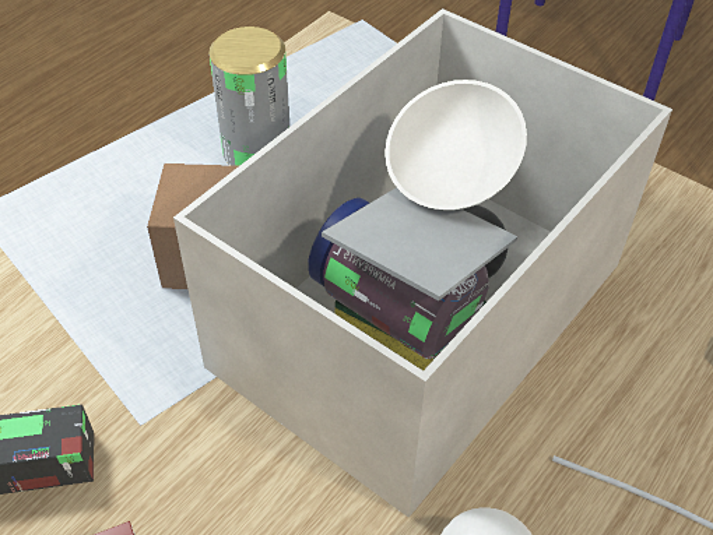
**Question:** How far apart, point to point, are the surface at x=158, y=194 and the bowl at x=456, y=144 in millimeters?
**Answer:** About 240 millimetres.

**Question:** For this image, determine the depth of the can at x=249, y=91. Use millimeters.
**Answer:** About 784 millimetres.

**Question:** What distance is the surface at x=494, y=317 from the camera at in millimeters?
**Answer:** About 557 millimetres.

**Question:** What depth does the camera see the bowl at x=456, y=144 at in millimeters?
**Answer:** About 690 millimetres.

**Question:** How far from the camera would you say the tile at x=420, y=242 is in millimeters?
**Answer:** About 628 millimetres.

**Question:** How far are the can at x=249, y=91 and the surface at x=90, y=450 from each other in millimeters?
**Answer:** About 328 millimetres.

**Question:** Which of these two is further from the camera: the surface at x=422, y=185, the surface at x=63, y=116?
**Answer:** The surface at x=63, y=116.

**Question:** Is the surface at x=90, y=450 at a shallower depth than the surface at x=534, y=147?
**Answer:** Yes.

